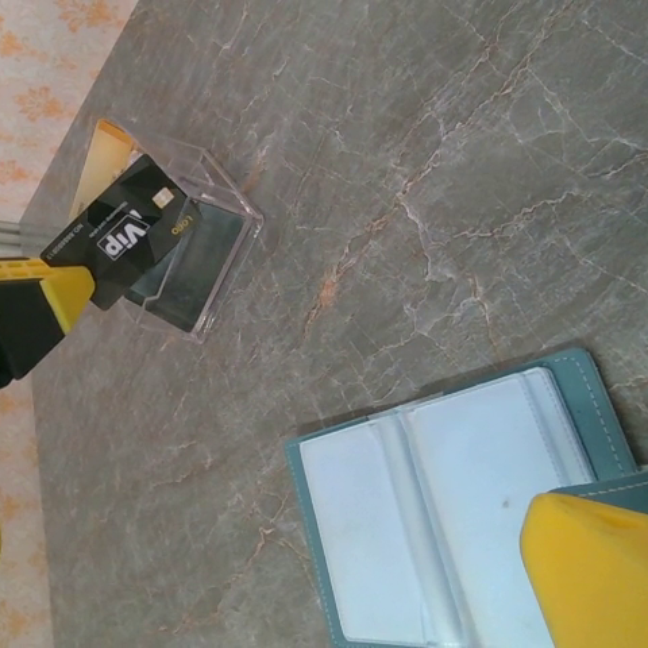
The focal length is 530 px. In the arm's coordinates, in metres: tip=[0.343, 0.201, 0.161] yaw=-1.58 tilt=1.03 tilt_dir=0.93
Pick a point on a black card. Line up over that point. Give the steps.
Black card: at (132, 230)
Going straight down, the gripper lands at: (590, 442)
Offset right in the image ≈ -0.216 m
Offset up in the image ≈ 0.104 m
Image right, in the arm's axes = (cos(yaw), sin(yaw)) = (cos(-1.58), sin(-1.58)) = (-0.009, -1.000)
Image up, in the arm's axes = (-sin(yaw), cos(yaw)) = (1.000, -0.009)
Move = offset right × image right + offset up × image up = -0.216 × (-0.009, -1.000) + 0.104 × (1.000, -0.009) = (0.106, 0.215) m
Goal = tip + move = (0.343, 0.201) + (0.106, 0.215) = (0.449, 0.416) m
Length of the move = √(0.106² + 0.215²) = 0.240 m
Lined up to begin with (within 0.02 m)? 0.240 ≥ 0.02, so no
